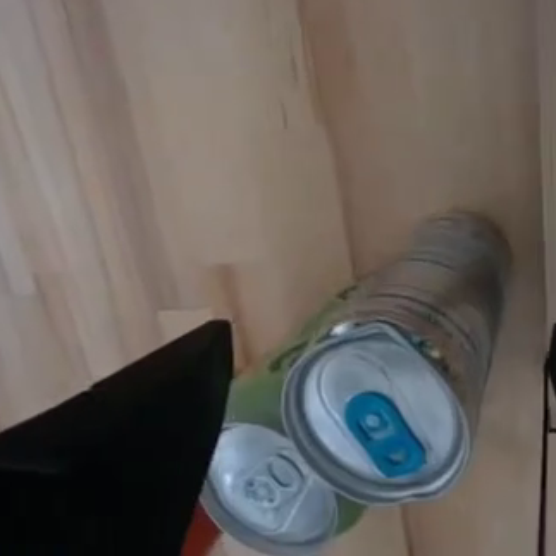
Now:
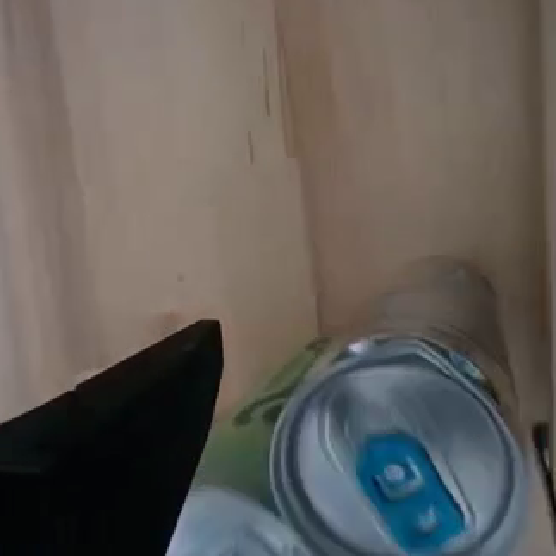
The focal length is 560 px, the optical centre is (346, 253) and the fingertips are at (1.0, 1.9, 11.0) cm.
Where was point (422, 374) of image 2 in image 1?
[391, 349]
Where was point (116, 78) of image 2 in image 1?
[162, 58]
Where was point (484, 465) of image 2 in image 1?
[440, 417]
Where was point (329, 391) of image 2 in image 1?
[321, 360]
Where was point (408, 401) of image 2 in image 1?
[381, 369]
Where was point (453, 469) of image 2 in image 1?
[416, 419]
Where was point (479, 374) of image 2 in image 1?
[435, 352]
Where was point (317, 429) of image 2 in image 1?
[316, 387]
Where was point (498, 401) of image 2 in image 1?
[449, 373]
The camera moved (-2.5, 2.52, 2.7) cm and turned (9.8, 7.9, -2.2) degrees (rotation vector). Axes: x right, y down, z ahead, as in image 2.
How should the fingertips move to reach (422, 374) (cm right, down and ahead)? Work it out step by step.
In image 1: (391, 349)
Lens distortion: small
With the camera's turn undone = (391, 349) rotated by (-9.8, -7.9, 2.2) degrees = (308, 452)
Shift in x = 308 - 422 = -114 px
Pixels from centre = 308 - 346 = -38 px
Depth = (focal length * move right - pixels from centre * move ahead) / shift = (560 * (-2.5) - (-38) * 2.7) / (-114) = (-1400 - (-102.6)) / (-114) = -1297.4 / (-114) = 11.4 cm
Right of the camera = (x - centre x) * depth / focal length = (422 - 346) * 11.4 / 560 = 1.5 cm
Down from the camera = (y - centre y) * depth / focal length = (374 - 253) * 11.4 / 560 = 2.5 cm
From the fingertips = (right, down, depth) - fingertips = (1.5, 2.5, 11.4) - (1.0, 1.9, 11.0) = (0.5, 0.6, 0.4) cm
Between the fingers? yes
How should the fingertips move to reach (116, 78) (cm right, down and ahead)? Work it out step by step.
In image 1: (162, 58)
Lens distortion: small
With the camera's turn undone = (162, 58) rotated by (-9.8, -7.9, 2.2) degrees = (89, 144)
Shift in y = 144 - 78 = 66 px
Pixels from centre = 144 - 253 = -109 px
Depth = (focal length * move down - pixels from centre * move ahead) / shift = (560 * 2.52 - (-109) * 2.7) / 66 = (1411.2 - (-294.3)) / 66 = 1705.5 / 66 = 25.8 cm
Right of the camera = (x - centre x) * depth / focal length = (116 - 346) * 25.8 / 560 = -10.6 cm
Down from the camera = (y - centre y) * depth / focal length = (78 - 253) * 25.8 / 560 = -8.1 cm
From the fingertips = (right, down, depth) - fingertips = (-10.6, -8.1, 25.8) - (1.0, 1.9, 11.0) = (-11.6, -10.0, 14.8) cm
Between the fingers? no
